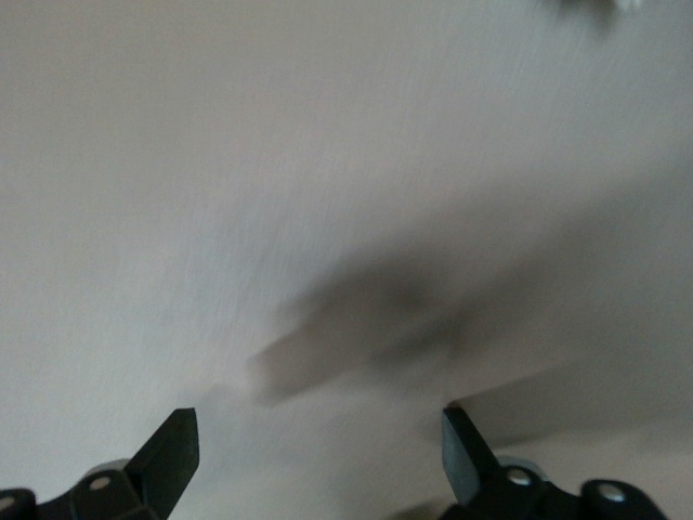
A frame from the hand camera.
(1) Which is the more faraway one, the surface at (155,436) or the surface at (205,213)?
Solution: the surface at (205,213)
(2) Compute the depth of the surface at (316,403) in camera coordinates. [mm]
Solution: approximately 158 millimetres
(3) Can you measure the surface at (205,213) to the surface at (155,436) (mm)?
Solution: approximately 74 millimetres
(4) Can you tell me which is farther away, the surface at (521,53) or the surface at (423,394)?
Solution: the surface at (423,394)
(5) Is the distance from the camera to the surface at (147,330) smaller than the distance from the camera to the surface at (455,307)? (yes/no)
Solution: no
